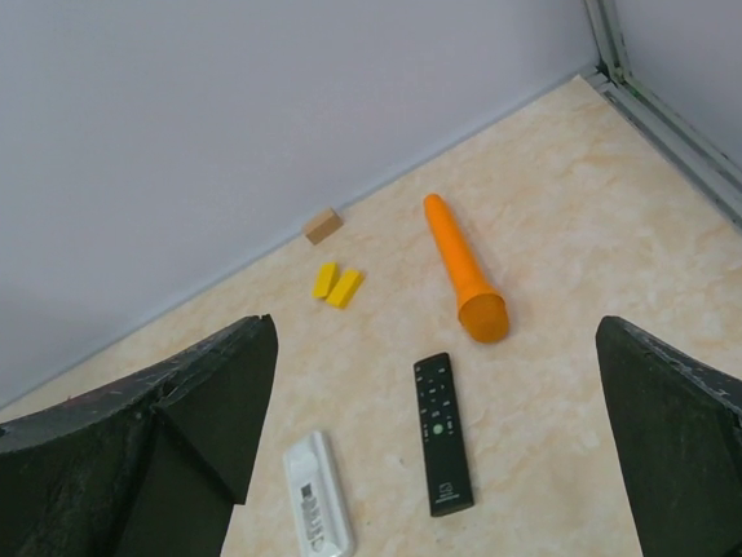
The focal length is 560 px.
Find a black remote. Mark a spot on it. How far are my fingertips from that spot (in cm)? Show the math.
Where the fingertips would meet: at (431, 327), depth ≈ 14.9 cm
Black remote: at (440, 420), depth ≈ 51.7 cm
Forward = object depth - fingertip depth = 51.7 - 14.9 = 36.8 cm
Right of the fingertips ≈ -0.2 cm
Down from the fingertips ≈ 13.7 cm
Straight-line distance = √(forward² + right² + down²) = √(36.8² + (-0.2)² + 13.7²) = 39.3 cm
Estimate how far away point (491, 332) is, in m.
0.547
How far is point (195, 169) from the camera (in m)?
0.745
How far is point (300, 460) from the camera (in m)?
0.562
